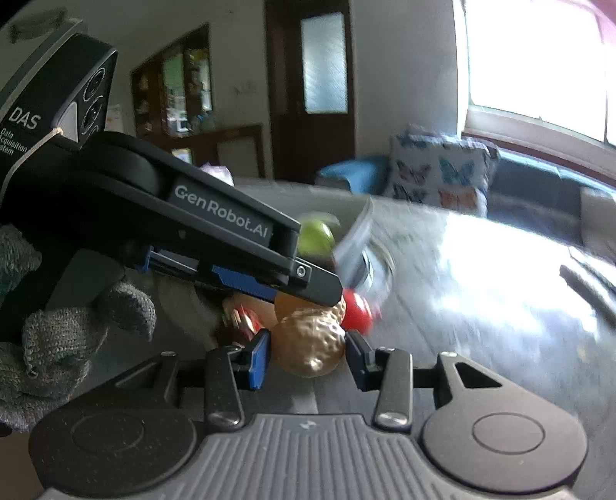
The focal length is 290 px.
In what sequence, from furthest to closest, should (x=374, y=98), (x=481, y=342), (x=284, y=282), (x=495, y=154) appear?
(x=374, y=98)
(x=495, y=154)
(x=481, y=342)
(x=284, y=282)

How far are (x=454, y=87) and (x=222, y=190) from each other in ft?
6.77

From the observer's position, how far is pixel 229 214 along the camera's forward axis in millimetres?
89

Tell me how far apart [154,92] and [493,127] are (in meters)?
4.46

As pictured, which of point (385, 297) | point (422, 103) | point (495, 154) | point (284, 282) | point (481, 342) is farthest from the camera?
point (422, 103)

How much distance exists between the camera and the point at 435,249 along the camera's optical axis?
1.367ft

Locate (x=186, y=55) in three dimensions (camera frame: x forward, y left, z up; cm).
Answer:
(262.3, 151.9, 265.7)

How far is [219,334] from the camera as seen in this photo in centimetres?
22.0

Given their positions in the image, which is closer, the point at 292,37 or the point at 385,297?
the point at 385,297

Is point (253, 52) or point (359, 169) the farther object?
point (253, 52)

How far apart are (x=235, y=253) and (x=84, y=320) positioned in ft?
0.25

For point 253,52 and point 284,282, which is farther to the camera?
point 253,52

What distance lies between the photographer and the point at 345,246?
0.29 metres

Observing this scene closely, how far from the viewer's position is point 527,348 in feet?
0.74

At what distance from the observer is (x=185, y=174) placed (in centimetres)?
7.5

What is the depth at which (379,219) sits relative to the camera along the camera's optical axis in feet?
1.71

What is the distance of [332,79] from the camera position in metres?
2.24

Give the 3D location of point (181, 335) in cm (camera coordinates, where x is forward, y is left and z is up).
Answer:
(27.6, 13.4, -7.3)

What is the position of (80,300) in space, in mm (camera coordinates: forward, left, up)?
(92, 96, -14)

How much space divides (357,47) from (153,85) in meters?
3.39

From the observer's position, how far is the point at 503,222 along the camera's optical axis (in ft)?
4.37

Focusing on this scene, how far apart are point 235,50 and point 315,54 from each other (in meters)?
0.84

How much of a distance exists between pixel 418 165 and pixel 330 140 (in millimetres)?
1107
